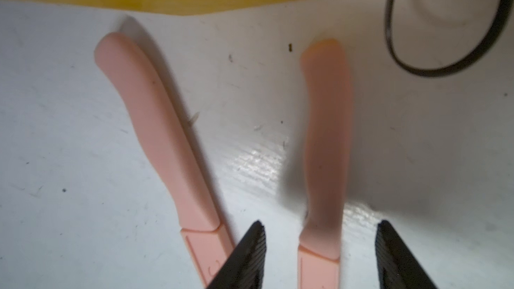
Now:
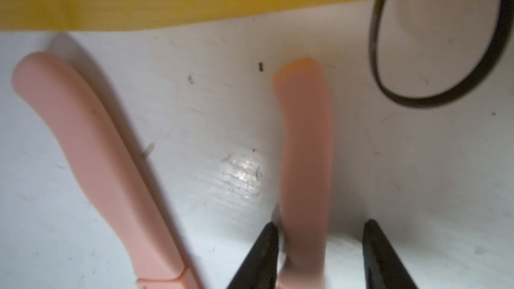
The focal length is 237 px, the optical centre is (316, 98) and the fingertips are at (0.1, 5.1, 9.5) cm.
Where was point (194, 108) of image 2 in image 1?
[232, 83]
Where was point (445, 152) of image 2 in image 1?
[456, 128]
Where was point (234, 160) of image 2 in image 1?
[264, 130]
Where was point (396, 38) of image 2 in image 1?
[411, 22]
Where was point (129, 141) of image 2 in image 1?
[179, 110]
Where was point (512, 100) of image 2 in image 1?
out of view
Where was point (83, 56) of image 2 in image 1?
[145, 37]
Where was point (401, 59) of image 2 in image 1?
[415, 40]
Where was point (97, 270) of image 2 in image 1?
[148, 221]
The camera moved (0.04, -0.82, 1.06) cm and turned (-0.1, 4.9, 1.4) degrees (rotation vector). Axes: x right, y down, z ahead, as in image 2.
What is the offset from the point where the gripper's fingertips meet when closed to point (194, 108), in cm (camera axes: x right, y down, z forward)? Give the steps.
Match in image 1: (232, 83)
Lens distortion: small, but non-square pixels can throw off triangulation
Depth by eye ~ 8.2 cm
Right of the camera = (x - centre x) * depth / focal length = (194 - 316) * 8.2 / 237 = -4.2 cm
Down from the camera = (y - centre y) * depth / focal length = (108 - 98) * 8.2 / 237 = 0.3 cm
Offset = (right, down, depth) - fingertips = (-4.2, 0.3, 8.2) - (0.1, 5.1, 9.5) = (-4.3, -4.8, -1.3) cm
Is that point where the fingertips would close? no
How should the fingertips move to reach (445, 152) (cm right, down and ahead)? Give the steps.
Match in image 1: (456, 128)
Lens distortion: small
Without the rotation = (456, 128) rotated by (0.1, -4.9, -1.4) degrees = (431, 123)
Shift in y = 123 - 152 = -29 px
Pixels from centre = 123 - 98 = 25 px
Depth = (focal length * move down - pixels from centre * move ahead) / shift = (237 * (-0.82) - 25 * 1.06) / (-29) = (-194.34 - 26.5) / (-29) = -220.84 / (-29) = 7.6 cm
Right of the camera = (x - centre x) * depth / focal length = (445 - 316) * 7.6 / 237 = 4.1 cm
Down from the camera = (y - centre y) * depth / focal length = (152 - 98) * 7.6 / 237 = 1.7 cm
Offset = (right, down, depth) - fingertips = (4.1, 1.7, 7.6) - (0.1, 5.1, 9.5) = (4.0, -3.4, -1.9) cm
Is that point where the fingertips would close? no
